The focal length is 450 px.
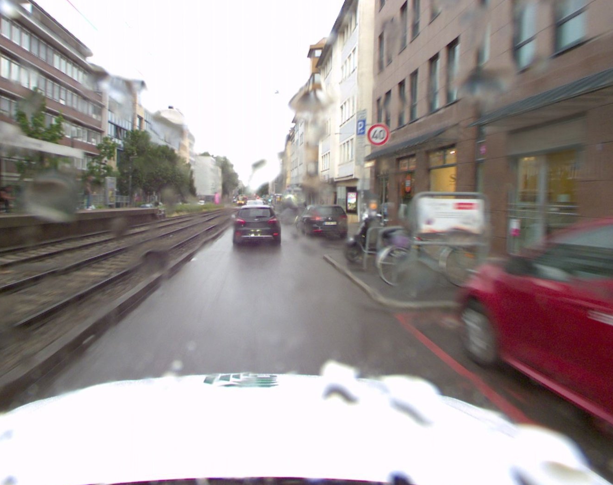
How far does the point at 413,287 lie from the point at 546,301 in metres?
4.13

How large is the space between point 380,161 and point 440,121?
796cm

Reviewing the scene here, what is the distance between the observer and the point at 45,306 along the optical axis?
21.8 ft

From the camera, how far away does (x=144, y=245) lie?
16.0 m

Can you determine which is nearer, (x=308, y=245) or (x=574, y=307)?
(x=574, y=307)

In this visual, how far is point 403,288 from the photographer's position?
319 inches

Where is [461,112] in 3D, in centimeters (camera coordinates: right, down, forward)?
(458, -397, 1435)

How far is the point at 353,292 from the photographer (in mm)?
7907

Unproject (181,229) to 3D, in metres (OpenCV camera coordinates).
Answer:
(-7.07, -0.74, 24.28)

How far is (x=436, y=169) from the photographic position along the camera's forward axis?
17530 mm

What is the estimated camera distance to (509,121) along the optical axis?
1136cm

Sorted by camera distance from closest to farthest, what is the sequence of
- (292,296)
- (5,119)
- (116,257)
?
(292,296), (116,257), (5,119)

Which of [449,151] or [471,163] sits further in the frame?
[449,151]

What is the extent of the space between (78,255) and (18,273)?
3634mm

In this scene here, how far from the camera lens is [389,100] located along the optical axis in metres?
22.5

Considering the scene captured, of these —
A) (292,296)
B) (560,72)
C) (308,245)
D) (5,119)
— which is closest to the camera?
(292,296)

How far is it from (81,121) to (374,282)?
4792 cm

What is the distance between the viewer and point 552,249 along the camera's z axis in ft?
12.5

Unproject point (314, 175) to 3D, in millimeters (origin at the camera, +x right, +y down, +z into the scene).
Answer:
(479, -6840, 45785)

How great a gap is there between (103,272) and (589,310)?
9.13 metres

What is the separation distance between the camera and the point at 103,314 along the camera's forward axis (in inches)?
217

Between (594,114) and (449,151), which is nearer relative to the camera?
(594,114)

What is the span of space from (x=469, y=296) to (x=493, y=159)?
8.64m
